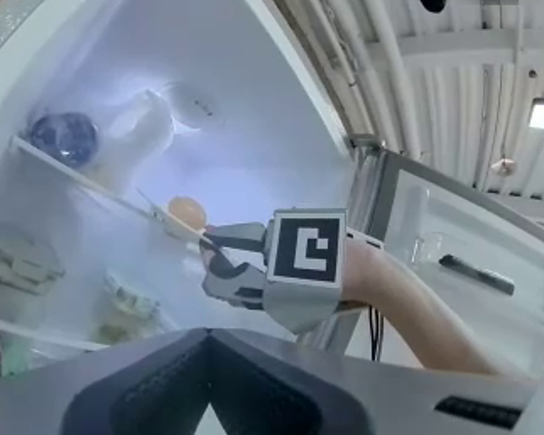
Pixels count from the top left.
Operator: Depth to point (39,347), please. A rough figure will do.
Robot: roughly 37cm
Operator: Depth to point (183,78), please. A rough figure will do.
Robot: roughly 34cm
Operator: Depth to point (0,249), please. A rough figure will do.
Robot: roughly 24cm
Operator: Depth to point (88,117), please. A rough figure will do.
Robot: roughly 25cm
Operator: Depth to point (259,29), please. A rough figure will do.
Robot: roughly 24cm
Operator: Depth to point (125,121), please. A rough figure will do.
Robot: roughly 34cm
